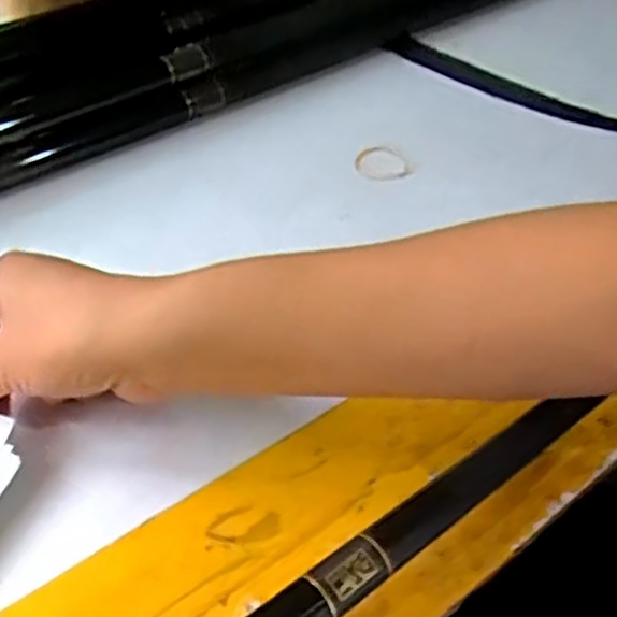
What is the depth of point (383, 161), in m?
0.55
